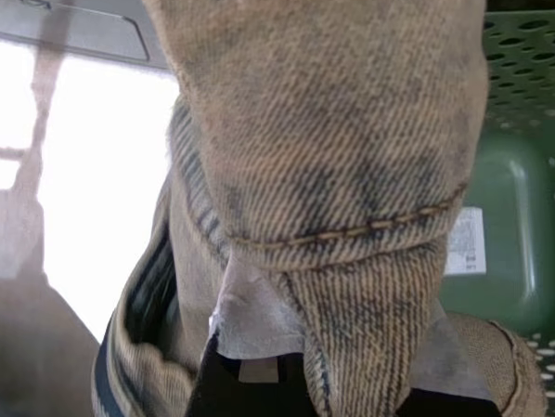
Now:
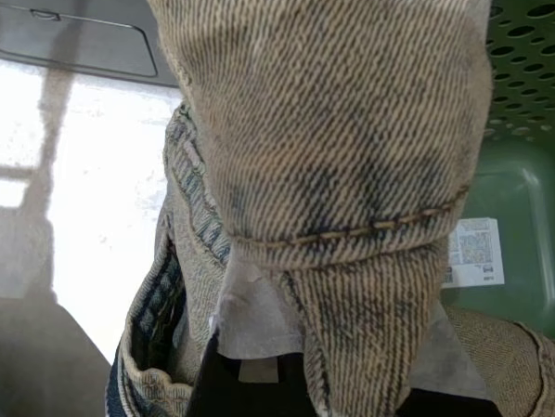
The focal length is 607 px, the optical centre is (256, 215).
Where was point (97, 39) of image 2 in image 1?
[88, 20]
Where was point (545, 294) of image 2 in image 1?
[524, 283]
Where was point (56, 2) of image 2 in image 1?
out of view
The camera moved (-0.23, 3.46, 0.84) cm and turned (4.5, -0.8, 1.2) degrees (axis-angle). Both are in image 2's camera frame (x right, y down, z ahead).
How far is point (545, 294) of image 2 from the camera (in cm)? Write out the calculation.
Same point in image 1: (524, 283)
Lens distortion: small
Without the rotation = (524, 283) rotated by (-4.5, 0.8, -1.2) degrees = (539, 327)
Shift in y = 327 − 294 = 33 px
Pixels from centre = 327 − 215 = 112 px
Depth = (focal length × move down − pixels from centre × move ahead) / shift = (607 × 3.46 − 112 × 0.84) / 33 = (2100.22 − 94.08) / 33 = 2006.14 / 33 = 60.8 cm
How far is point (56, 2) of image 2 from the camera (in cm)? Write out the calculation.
Same point in image 1: out of view, so can't triangulate
Depth by eye ≈ 47.5 cm
